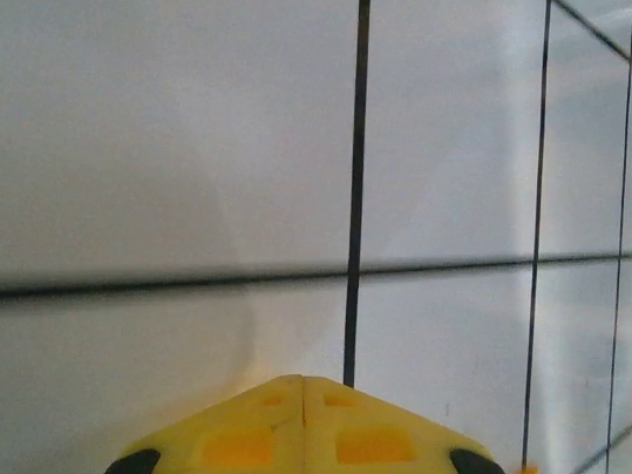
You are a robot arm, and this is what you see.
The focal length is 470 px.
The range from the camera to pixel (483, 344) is 0.155 m.
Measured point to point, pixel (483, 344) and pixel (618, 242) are 0.137 m apart.
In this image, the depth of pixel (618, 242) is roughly 0.244 m.
